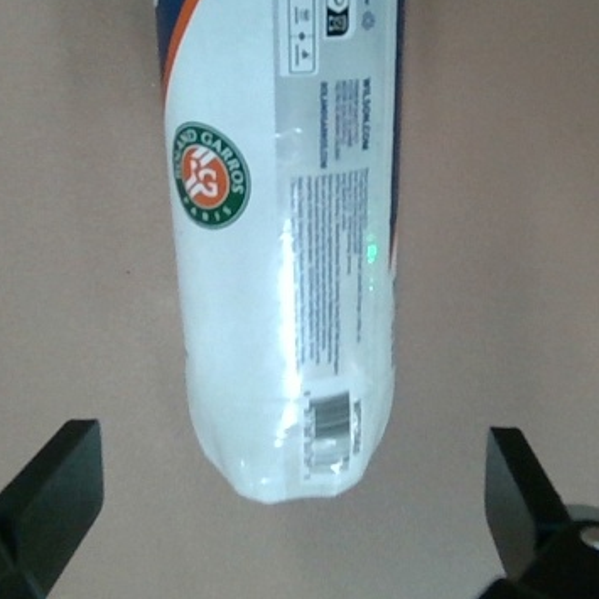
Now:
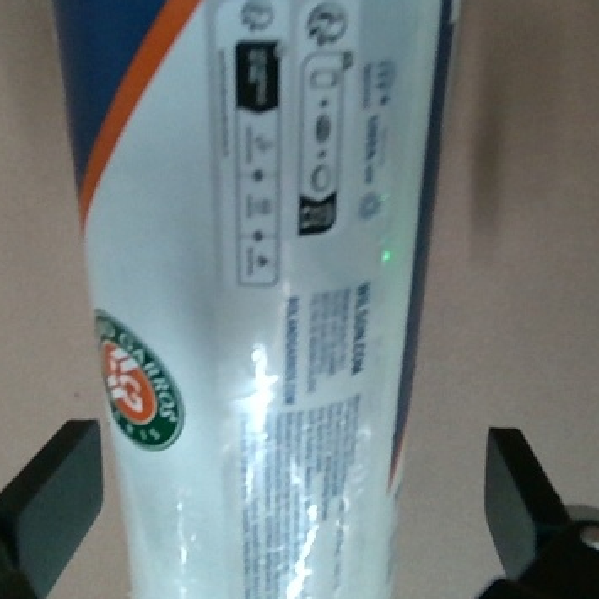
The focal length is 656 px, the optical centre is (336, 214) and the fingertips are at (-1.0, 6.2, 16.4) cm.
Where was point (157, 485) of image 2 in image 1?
[228, 256]
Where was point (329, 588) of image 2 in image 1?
[354, 340]
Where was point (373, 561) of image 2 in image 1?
[382, 330]
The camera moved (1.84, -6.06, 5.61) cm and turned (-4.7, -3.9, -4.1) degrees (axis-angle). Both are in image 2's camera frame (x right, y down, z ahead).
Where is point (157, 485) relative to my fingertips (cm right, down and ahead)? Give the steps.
Same point in image 1: (228, 256)
Lens distortion: small
With the camera's turn undone = (228, 256) rotated by (4.7, 3.9, 4.1) degrees = (273, 196)
Shift in y = 196 - 485 = -289 px
Pixels from centre = 196 - 214 = -18 px
Depth = (focal length * move down - pixels from centre * move ahead) / shift = (656 * (-6.06) - (-18) * 5.61) / (-289) = (-3975.36 - (-100.98)) / (-289) = -3874.38 / (-289) = 13.4 cm
Right of the camera = (x - centre x) * depth / focal length = (157 - 336) * 13.4 / 656 = -3.7 cm
Down from the camera = (y - centre y) * depth / focal length = (485 - 214) * 13.4 / 656 = 5.5 cm
From the fingertips = (right, down, depth) - fingertips = (-3.7, 5.5, 13.4) - (-1.0, 6.2, 16.4) = (-2.7, -0.7, -3.0) cm
Between the fingers? maybe
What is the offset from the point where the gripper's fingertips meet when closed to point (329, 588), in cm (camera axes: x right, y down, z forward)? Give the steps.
Same point in image 1: (354, 340)
Lens distortion: small
With the camera's turn undone = (354, 340) rotated by (4.7, 3.9, 4.1) degrees = (391, 288)
Shift in y = 288 - 588 = -300 px
Pixels from centre = 288 - 214 = 74 px
Depth = (focal length * move down - pixels from centre * move ahead) / shift = (656 * (-6.06) - 74 * 5.61) / (-300) = (-3975.36 - 415.14) / (-300) = -4390.5 / (-300) = 14.6 cm
Right of the camera = (x - centre x) * depth / focal length = (329 - 336) * 14.6 / 656 = -0.2 cm
Down from the camera = (y - centre y) * depth / focal length = (588 - 214) * 14.6 / 656 = 8.3 cm
From the fingertips = (right, down, depth) - fingertips = (-0.2, 8.3, 14.6) - (-1.0, 6.2, 16.4) = (0.8, 2.1, -1.8) cm
Between the fingers? no
